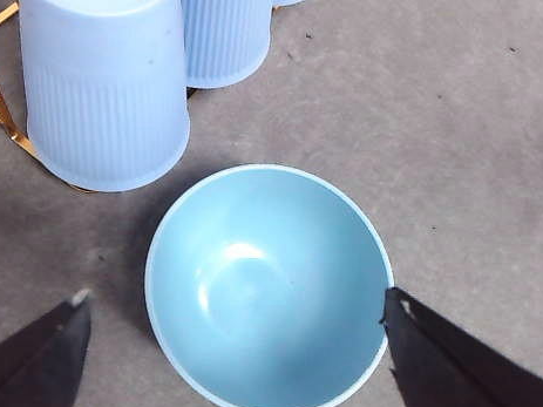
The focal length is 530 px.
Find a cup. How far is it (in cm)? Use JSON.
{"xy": [101, 17], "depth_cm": 18.6}
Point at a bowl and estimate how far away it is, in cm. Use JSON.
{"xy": [267, 280], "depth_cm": 30.5}
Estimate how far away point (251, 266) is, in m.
0.307
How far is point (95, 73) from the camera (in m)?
0.205
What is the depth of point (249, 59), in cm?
30.4
